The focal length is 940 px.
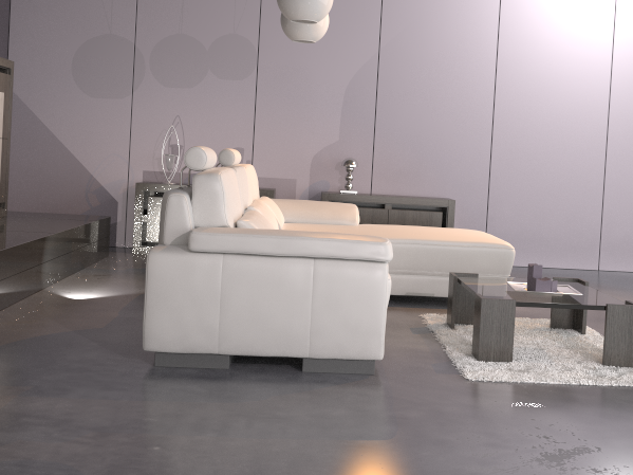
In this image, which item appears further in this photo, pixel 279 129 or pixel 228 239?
pixel 279 129

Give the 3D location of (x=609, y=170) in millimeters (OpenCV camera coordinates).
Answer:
(2507, -568, 7839)

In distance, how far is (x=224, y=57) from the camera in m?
7.73

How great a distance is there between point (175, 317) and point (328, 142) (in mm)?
4349

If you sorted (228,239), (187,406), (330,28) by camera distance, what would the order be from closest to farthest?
(187,406), (228,239), (330,28)

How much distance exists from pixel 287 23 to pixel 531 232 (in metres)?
3.17

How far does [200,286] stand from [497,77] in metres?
4.83

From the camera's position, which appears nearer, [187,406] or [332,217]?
[187,406]

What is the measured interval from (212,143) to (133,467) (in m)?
5.44

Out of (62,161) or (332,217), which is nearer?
(332,217)

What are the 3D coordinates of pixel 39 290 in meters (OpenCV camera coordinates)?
(-1.54, 0.29, 5.41)

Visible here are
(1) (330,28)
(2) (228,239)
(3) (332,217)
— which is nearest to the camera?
(2) (228,239)

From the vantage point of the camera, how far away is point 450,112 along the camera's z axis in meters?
7.79

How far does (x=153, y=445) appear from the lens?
2731 millimetres

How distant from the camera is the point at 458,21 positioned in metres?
7.72

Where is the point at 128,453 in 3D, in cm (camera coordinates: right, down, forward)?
(-51, 59, 266)

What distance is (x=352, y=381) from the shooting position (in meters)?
3.59

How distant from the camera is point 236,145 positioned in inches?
307

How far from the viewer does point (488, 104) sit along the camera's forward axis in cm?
779

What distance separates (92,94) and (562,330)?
459 cm

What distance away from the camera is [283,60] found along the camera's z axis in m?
7.74

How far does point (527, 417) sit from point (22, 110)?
18.9ft

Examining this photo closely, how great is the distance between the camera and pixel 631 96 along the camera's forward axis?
25.6ft
